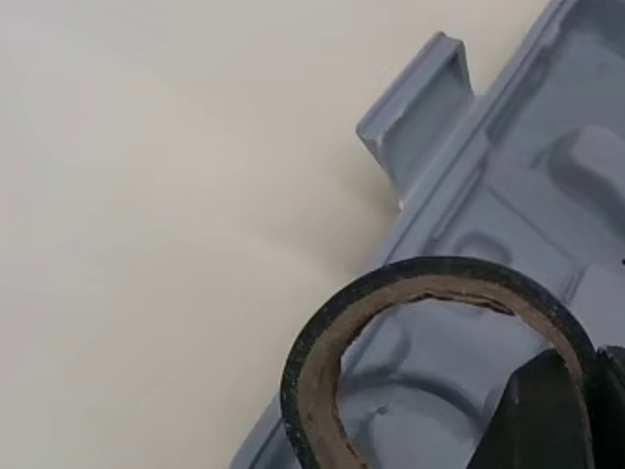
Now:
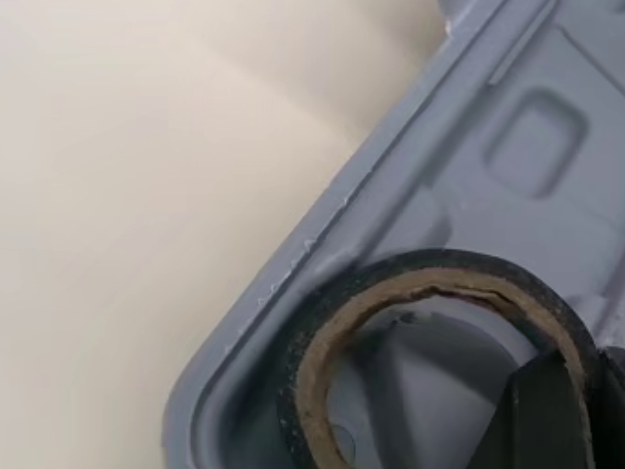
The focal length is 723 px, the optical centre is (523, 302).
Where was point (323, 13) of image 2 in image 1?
[315, 189]
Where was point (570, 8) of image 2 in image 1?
[495, 170]
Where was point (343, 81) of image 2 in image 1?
[331, 239]
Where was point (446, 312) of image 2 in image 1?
[408, 404]
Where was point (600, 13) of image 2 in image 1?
[516, 173]
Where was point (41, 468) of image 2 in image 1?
out of view
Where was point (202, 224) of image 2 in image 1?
[238, 351]
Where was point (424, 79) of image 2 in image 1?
[387, 243]
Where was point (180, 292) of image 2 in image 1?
[226, 400]
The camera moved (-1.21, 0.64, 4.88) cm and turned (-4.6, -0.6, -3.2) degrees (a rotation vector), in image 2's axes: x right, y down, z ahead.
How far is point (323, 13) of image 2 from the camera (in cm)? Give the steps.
Same point in image 1: (315, 189)
Lens distortion: small
Corrected for the turn = (315, 189) rotated by (4.6, 0.6, 3.2) degrees = (328, 118)
Disparity in y = 118 - 13 = 105 px
Pixels from centre = 118 - 302 = -184 px
Depth = (focal length * move down - pixels from centre * move ahead) / disparity = (723 * 0.64 - (-184) * 4.88) / 105 = (462.72 - (-897.92)) / 105 = 1360.64 / 105 = 13.0 cm
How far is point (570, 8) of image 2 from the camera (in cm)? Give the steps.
Same point in image 1: (495, 170)
Lens distortion: small
Corrected for the turn = (495, 170) rotated by (4.6, 0.6, 3.2) degrees = (511, 108)
Disparity in y = 108 - 8 = 100 px
Pixels from centre = 108 - 302 = -194 px
Depth = (focal length * move down - pixels from centre * move ahead) / disparity = (723 * 0.64 - (-194) * 4.88) / 100 = (462.72 - (-946.72)) / 100 = 1409.44 / 100 = 14.1 cm
